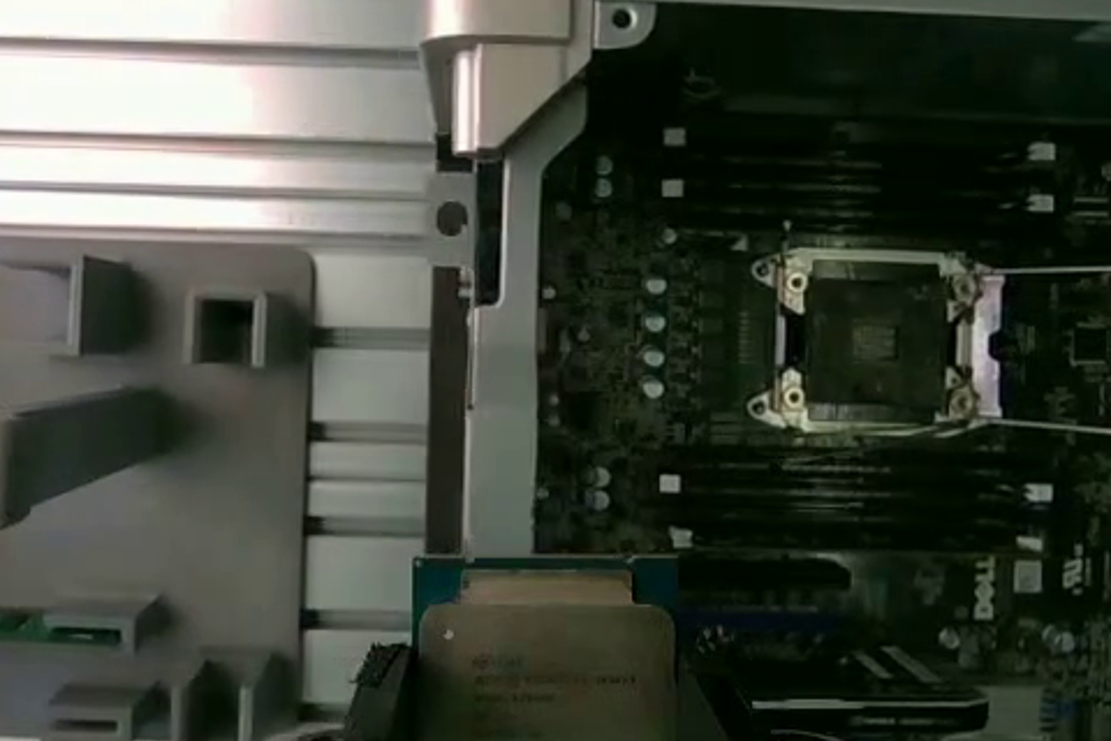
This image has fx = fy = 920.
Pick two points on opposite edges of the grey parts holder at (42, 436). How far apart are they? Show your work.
True size ≈ 20.6 cm
Opposite edges: (17, 735), (34, 239)
Size in pixels = √((34 − 17)² + (735 − 239)²) = 496 px
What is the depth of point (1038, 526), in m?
0.374
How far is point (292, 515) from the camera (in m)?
0.383
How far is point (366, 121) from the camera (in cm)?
38.9
